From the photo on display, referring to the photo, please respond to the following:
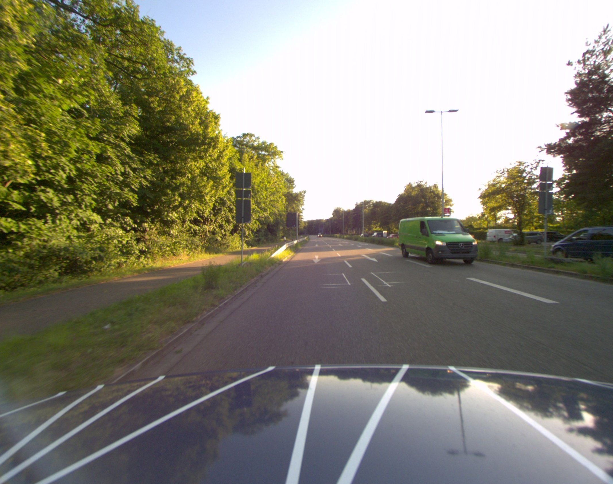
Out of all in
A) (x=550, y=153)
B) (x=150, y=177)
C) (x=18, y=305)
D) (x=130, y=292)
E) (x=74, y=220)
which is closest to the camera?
(x=18, y=305)

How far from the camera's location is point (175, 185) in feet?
45.9

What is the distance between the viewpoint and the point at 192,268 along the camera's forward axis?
12.3 m

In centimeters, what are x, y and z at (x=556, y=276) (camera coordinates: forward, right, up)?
(833, 838, -114)

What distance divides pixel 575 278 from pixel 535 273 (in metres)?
1.45

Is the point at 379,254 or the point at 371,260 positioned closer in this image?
the point at 371,260

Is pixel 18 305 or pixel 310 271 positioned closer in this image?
pixel 18 305

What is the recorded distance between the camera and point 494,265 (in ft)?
37.3

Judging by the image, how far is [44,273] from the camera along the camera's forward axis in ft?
26.8

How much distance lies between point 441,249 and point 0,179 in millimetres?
15278

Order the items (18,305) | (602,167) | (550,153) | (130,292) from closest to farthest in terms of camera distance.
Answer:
1. (18,305)
2. (130,292)
3. (602,167)
4. (550,153)

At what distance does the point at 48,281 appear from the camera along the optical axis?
8230 mm

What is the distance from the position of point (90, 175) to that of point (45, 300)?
482 centimetres

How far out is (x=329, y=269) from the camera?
11.9 meters

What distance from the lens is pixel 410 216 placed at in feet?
182

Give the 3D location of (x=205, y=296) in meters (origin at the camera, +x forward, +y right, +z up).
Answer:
(6.72, -2.52, -1.36)

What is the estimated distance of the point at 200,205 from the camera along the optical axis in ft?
48.1

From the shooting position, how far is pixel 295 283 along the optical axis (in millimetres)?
9011

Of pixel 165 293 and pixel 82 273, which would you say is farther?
pixel 82 273

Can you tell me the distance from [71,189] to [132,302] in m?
6.04

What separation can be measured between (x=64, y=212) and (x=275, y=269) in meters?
7.66

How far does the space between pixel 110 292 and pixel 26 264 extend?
8.71ft

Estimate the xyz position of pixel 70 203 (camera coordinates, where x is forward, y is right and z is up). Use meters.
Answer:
(8.75, -7.61, 1.24)
